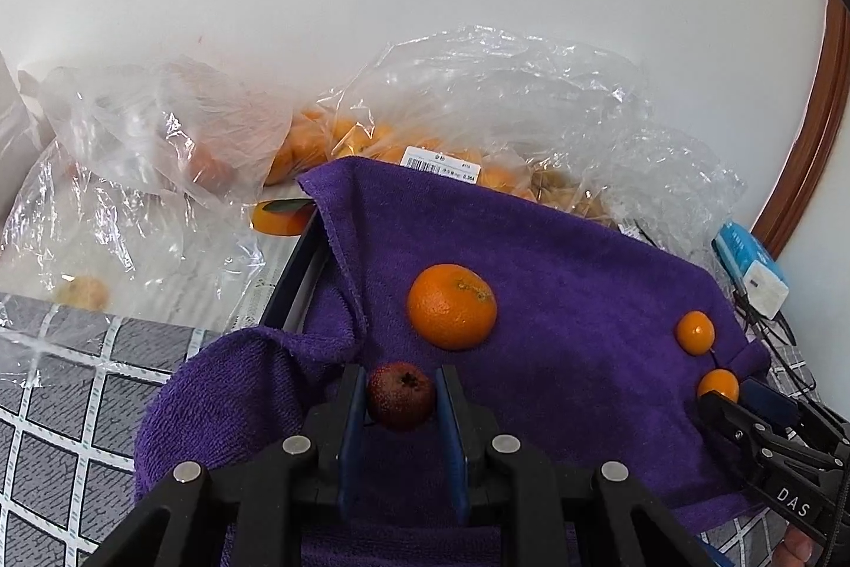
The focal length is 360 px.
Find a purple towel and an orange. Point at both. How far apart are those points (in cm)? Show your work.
Purple towel: at (583, 370), depth ≈ 17.4 cm
Orange: at (452, 306), depth ≈ 15.2 cm
Difference across the image ≈ 8.5 cm
Depth difference = 17.4 − 15.2 = 2.2 cm
Straight-line distance = √(difference across the image² + depth difference²) = √(8.5² + 2.2²) = 8.8 cm
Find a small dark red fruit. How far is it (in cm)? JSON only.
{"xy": [400, 394], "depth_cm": 10.6}
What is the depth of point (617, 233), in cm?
23.7
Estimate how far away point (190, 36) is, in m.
0.254
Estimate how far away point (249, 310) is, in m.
0.157
